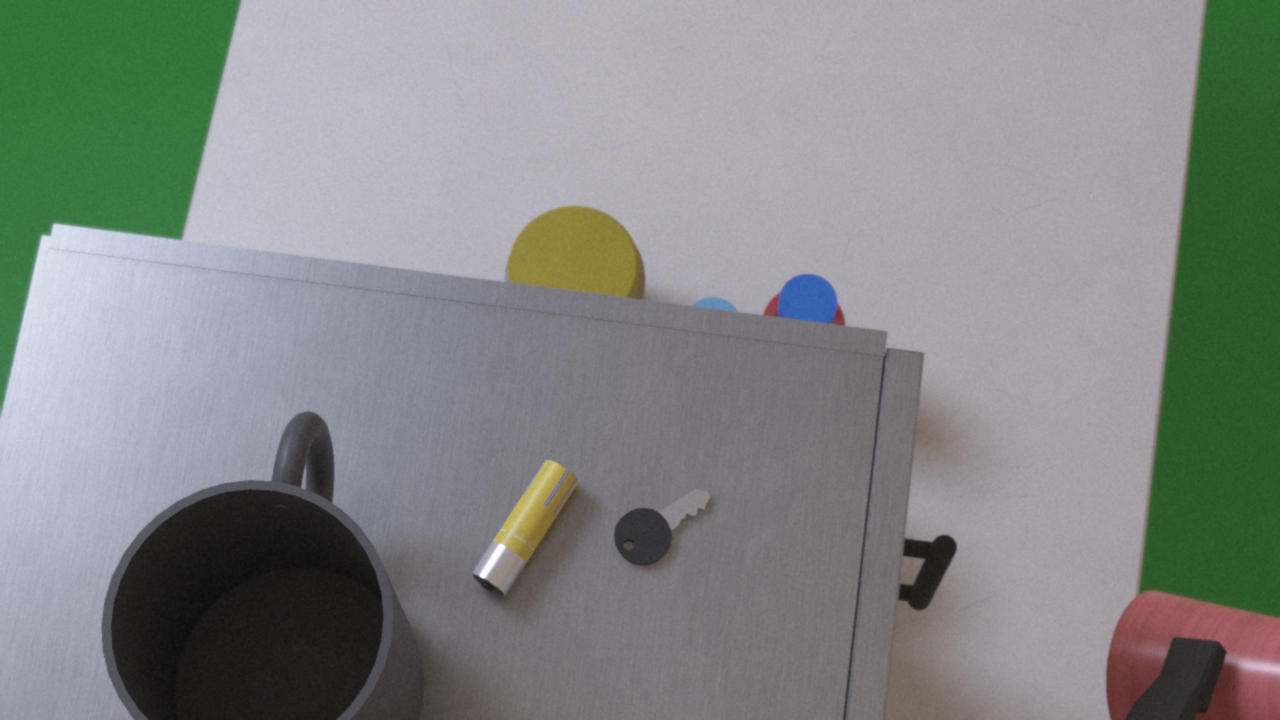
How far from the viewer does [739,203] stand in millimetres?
1409

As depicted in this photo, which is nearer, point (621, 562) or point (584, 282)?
point (621, 562)

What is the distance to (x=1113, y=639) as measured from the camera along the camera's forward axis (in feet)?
3.368

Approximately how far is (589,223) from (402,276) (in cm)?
38.3

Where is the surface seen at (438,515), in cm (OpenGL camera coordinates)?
(-7.3, -5.6, -89.2)

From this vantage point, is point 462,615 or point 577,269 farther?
point 577,269

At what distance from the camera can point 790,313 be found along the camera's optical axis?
49.47 inches

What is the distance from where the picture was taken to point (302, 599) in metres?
0.878

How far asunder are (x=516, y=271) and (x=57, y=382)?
41.2 cm

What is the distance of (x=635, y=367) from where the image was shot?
0.909 m

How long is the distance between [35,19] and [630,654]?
1.716 metres

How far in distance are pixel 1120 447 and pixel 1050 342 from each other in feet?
0.233

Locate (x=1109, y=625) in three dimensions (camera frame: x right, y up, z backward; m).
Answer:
(0.255, -0.144, -1.333)

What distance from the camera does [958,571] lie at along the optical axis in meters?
1.342

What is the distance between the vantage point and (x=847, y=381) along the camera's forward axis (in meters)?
0.907

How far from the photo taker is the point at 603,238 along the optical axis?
129.3 centimetres

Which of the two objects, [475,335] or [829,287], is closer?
[475,335]
